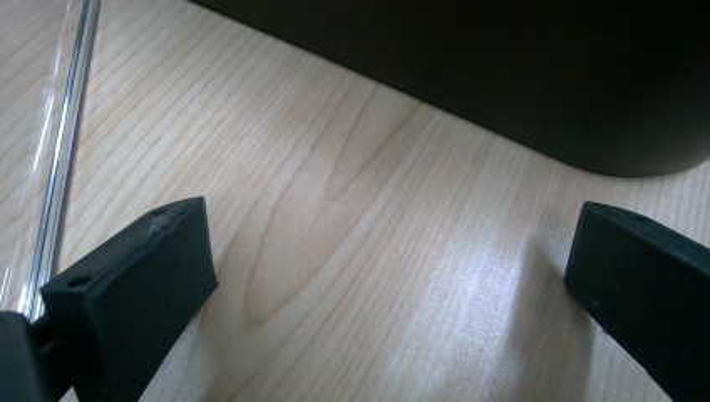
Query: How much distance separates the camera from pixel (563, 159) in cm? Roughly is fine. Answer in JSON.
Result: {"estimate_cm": 11}
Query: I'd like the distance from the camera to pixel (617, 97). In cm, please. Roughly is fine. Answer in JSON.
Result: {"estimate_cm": 8}
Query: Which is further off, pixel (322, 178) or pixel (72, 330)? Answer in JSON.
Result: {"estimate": "pixel (322, 178)"}
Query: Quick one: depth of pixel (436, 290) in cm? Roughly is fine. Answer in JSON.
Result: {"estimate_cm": 9}
